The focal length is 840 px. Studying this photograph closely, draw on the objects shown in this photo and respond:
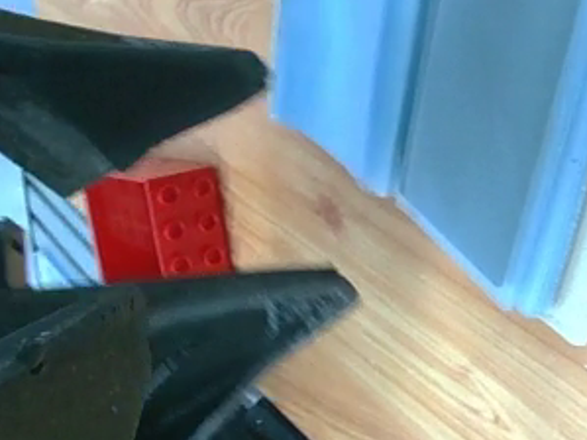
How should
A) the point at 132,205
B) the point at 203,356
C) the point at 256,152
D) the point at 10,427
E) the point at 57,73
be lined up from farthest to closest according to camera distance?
the point at 132,205 → the point at 256,152 → the point at 57,73 → the point at 203,356 → the point at 10,427

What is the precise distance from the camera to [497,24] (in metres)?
0.20

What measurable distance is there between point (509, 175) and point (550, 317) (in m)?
0.04

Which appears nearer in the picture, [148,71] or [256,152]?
[148,71]

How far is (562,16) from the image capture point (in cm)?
18.3

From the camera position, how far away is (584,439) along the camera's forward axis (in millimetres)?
228

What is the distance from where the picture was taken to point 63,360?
0.398ft

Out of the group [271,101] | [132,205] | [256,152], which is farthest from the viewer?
[132,205]

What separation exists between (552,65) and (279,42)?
0.13 meters

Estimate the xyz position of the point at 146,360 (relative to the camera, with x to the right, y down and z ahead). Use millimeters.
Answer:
(-25, 25, 154)

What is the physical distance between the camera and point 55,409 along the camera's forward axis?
0.12 meters

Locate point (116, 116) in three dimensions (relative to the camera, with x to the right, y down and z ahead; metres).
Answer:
(-0.050, -0.030, 0.259)

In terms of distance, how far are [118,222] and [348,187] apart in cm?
17.3

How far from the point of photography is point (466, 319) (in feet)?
0.86

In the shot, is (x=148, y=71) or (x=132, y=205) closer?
(x=148, y=71)

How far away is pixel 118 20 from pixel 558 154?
1.032 feet

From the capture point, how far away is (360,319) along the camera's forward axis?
1.042 feet

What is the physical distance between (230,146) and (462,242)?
0.17m

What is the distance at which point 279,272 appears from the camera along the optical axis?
0.19 m

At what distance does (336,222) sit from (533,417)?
0.11 metres

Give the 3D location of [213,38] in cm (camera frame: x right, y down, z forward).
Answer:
(-3.3, -7.8, 36.9)

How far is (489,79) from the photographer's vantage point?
0.21m
